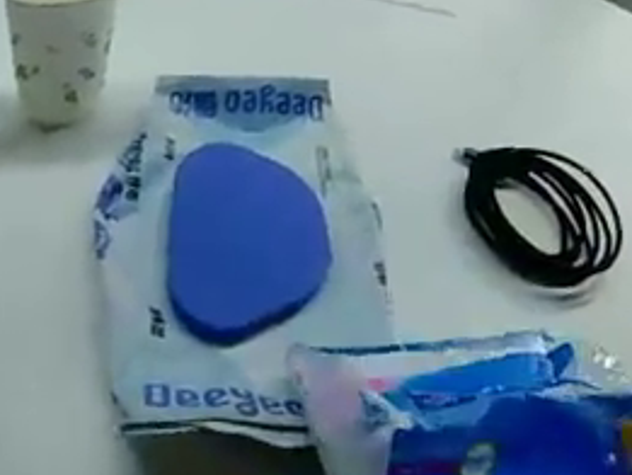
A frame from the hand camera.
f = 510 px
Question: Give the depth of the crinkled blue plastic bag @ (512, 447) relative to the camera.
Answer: 156 mm

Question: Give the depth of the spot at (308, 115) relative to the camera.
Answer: 293 mm

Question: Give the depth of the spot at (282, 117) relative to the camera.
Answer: 289 mm

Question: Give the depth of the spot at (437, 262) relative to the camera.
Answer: 262 mm

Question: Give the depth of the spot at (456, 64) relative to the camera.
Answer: 458 mm

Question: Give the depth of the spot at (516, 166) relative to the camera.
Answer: 326 mm

